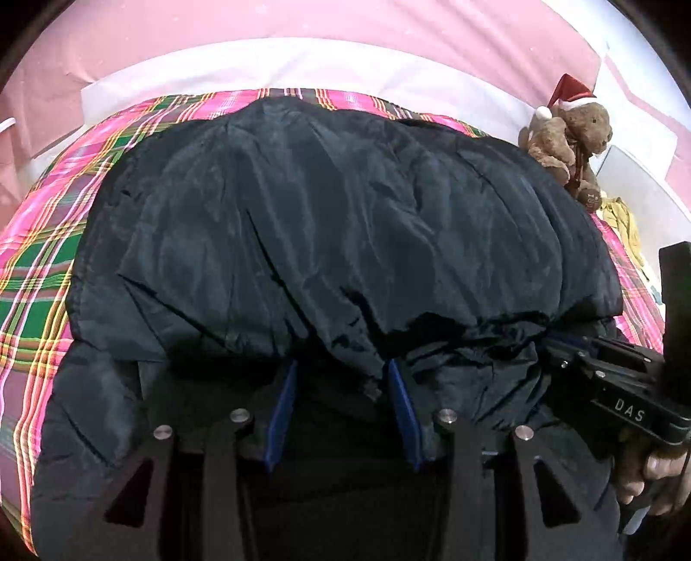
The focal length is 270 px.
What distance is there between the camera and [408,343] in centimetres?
11.7

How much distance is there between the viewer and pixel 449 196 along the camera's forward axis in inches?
4.74

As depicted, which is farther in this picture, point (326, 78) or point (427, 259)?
point (326, 78)

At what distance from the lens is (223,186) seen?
0.332ft

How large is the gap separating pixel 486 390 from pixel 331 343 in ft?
0.290

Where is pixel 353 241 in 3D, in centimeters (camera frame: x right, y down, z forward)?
(0.5, -2.2, 10.9)

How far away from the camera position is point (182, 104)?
374mm

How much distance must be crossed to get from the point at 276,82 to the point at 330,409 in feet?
2.315

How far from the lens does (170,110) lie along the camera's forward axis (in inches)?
13.52

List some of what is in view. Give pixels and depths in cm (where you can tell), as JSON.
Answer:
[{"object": "Santa hat", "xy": [569, 90]}, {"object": "large black padded jacket", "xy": [337, 225], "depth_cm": 10.9}]

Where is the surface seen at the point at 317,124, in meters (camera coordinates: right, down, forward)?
(-0.012, -0.087, 0.115)

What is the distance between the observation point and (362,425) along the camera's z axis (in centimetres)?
10.6

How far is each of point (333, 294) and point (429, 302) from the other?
0.140 feet

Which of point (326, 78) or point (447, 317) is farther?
point (326, 78)

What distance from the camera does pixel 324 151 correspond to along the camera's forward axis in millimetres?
109

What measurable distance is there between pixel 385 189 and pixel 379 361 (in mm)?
78

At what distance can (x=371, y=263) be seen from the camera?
0.362 ft
